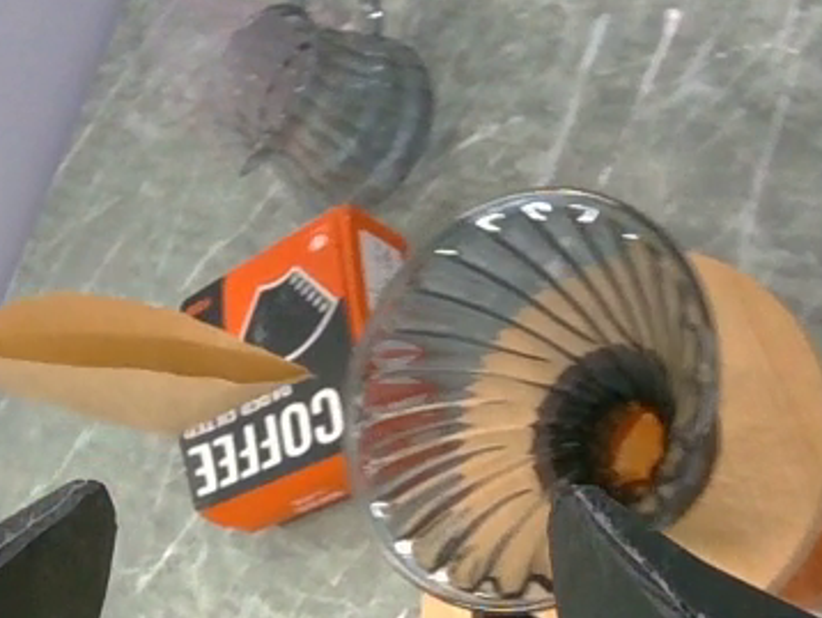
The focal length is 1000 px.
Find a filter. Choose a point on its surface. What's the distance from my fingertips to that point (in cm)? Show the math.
Where the fingertips would meet: pixel (330, 504), depth ≈ 14.9 cm
Filter: pixel (536, 371), depth ≈ 30.7 cm
Forward = object depth − fingertip depth = 30.7 − 14.9 = 15.8 cm
Right of the fingertips ≈ 5.7 cm
Down from the fingertips ≈ -2.1 cm
Distance = √(forward² + right² + down²) = √(15.8² + 5.7² + (-2.1)²) = 16.9 cm
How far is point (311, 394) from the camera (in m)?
0.51
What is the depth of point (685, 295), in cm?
22.7
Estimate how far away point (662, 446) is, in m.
0.30
